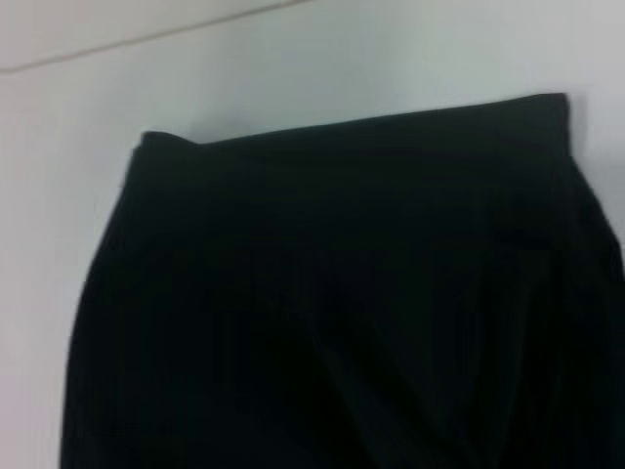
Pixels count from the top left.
### Looking at this photo, would you say point (458, 395) is nearer to the camera than point (67, 340)? (yes/no)
Yes

### What depth would a depth sensor at the camera report for point (280, 243)? Round it.
12 inches

### So how far is point (67, 340) from point (562, 32)? Round it.
12 inches

### What's the depth of point (455, 329) in this frame? Round it.
10 inches

### Note to self: check how much farther point (50, 345) is from the camera than point (520, 312). Round it.
4 inches

### From where this photo was taken, how far away is point (562, 32)? Round it.
11 inches

### If you stretched a string from point (458, 395) straight to point (280, 243), how long would it be? Round it.
4 inches

### Compute the norm of the vector from point (50, 345) to point (520, 312). Round it.
11 inches

